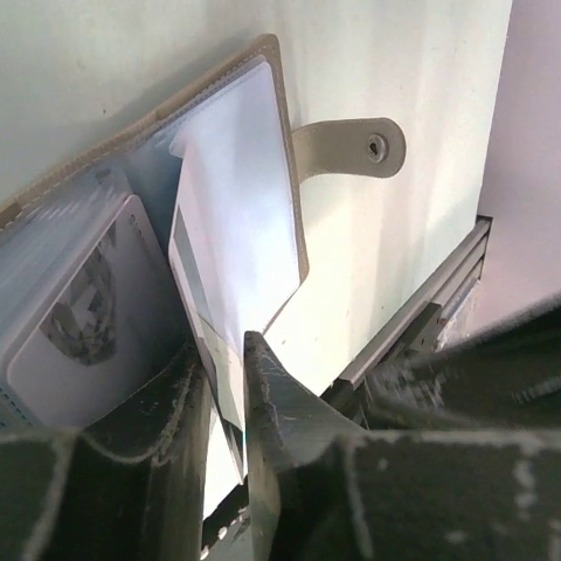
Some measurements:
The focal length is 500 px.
The card holder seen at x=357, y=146 is positioned to the gripper's right.
The axial distance from the jaws to the card holder is 7.2 centimetres.
